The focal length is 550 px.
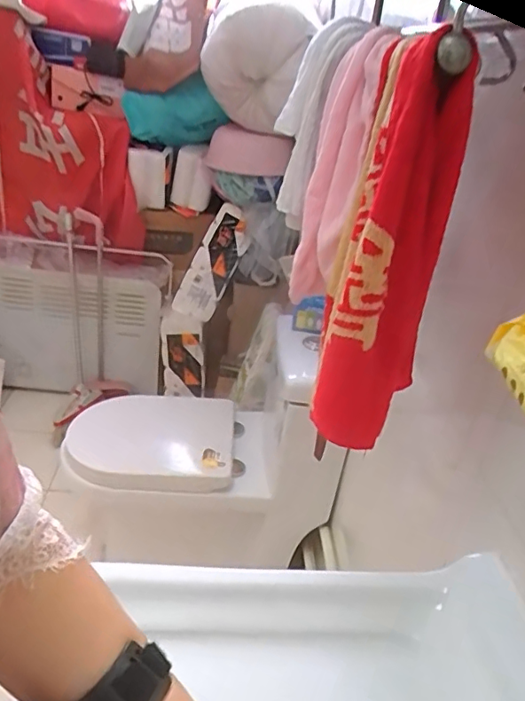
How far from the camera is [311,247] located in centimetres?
68.0

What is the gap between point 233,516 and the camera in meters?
1.289

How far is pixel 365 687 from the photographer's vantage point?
1.654 ft

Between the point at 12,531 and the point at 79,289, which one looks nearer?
the point at 12,531

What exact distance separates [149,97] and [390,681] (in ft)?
6.958

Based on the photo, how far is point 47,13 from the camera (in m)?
1.997

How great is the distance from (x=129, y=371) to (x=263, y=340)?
610 millimetres

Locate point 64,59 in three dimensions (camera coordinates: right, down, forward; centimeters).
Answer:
(-72.8, -107.1, 202.7)

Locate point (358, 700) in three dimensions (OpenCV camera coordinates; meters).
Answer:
(0.086, 0.314, 0.496)

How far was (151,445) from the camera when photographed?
1631 millimetres

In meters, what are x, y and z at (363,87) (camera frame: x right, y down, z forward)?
(0.104, -0.272, 0.571)

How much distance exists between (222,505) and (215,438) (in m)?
0.273

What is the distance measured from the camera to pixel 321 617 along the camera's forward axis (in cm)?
54.7

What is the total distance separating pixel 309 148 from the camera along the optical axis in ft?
2.378

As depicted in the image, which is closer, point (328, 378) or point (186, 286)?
point (328, 378)

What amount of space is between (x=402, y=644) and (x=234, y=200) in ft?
5.264

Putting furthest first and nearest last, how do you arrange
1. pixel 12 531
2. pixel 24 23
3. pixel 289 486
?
pixel 24 23
pixel 289 486
pixel 12 531

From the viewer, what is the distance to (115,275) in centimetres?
208.8

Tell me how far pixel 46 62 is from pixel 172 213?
0.704 metres

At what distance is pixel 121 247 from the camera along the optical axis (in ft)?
6.783

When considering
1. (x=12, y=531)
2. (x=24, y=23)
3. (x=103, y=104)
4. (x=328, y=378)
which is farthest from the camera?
(x=103, y=104)

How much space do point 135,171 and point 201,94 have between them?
1.253ft

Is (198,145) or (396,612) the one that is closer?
(396,612)
